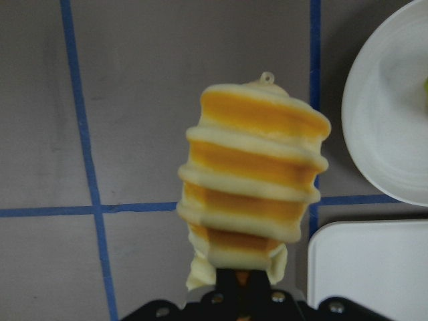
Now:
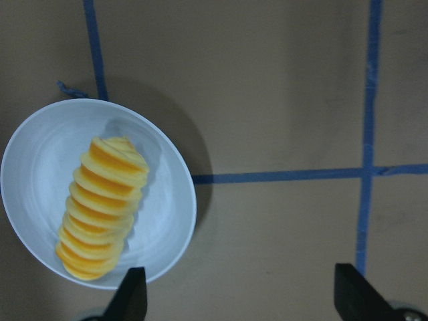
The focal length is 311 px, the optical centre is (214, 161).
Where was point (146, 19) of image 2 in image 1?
out of view
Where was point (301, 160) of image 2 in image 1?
[40, 199]
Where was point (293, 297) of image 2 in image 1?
[58, 319]
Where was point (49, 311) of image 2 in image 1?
out of view
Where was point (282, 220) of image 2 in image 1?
[35, 251]
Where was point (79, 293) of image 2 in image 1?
out of view
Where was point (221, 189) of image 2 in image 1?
out of view
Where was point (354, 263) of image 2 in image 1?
[104, 287]
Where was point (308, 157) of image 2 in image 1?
[46, 197]
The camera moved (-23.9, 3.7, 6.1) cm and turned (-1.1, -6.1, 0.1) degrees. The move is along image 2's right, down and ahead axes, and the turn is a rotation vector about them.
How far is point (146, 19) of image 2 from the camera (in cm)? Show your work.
Same point in image 1: out of view, so can't triangulate
Depth ~ 28.2 cm
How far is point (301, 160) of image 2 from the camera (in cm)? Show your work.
Same point in image 1: (40, 199)
Lens distortion: small
With the camera's turn undone = (40, 199) rotated by (1.1, 6.1, -0.1) degrees = (82, 191)
Shift in x = 82 - 301 = -219 px
Pixels from centre = 82 - 214 = -132 px
Depth = (focal length * move right - pixels from centre * move ahead) / shift = (311 * (-23.9) - (-132) * 6.1) / (-219) = (-7432.9 - (-805.2)) / (-219) = -6627.7 / (-219) = 30.3 cm
